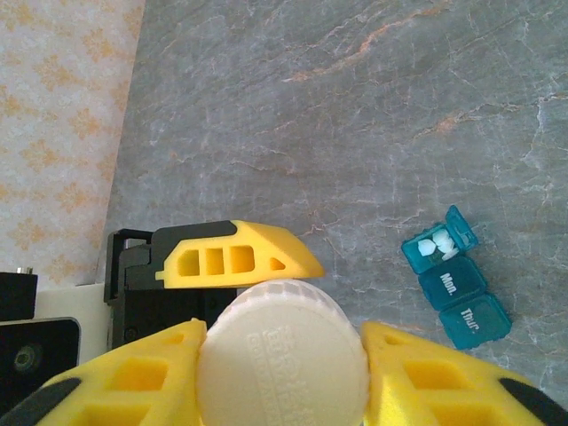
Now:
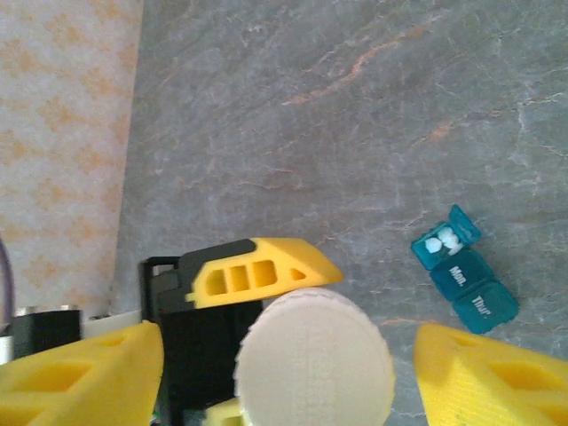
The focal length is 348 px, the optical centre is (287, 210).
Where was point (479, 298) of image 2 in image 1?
[469, 311]
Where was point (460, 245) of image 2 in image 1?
[454, 250]
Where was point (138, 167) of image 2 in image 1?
[134, 136]
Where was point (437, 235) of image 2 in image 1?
[431, 237]
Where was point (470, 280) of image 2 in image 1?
[461, 290]
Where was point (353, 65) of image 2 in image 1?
[362, 42]
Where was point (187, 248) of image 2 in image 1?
[174, 224]
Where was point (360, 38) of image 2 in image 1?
[372, 13]
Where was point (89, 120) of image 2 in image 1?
[88, 83]
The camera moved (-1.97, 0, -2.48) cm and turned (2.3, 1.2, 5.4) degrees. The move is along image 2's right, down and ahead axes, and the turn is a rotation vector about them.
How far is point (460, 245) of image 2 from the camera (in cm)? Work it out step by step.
Match in image 1: (454, 250)
Lens distortion: small
Without the rotation = (454, 250) rotated by (-2.3, -1.2, -5.4) degrees = (450, 248)
Disparity in x = 450 − 460 = -10 px
Pixels from centre = 450 − 287 = 163 px
Depth = (focal length × move right − pixels from centre × move ahead) / disparity = (348 × (-1.97) − 163 × (-2.48)) / (-10) = (-685.56 − (-404.24)) / (-10) = -281.32 / (-10) = 28.1 cm
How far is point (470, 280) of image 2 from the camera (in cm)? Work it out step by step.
Match in image 1: (461, 290)
Lens distortion: small
Without the rotation = (461, 290) rotated by (-2.3, -1.2, -5.4) degrees = (461, 287)
Disparity in x = 461 − 470 = -9 px, too small to triangulate
Depth by eye ≈ 26.8 cm
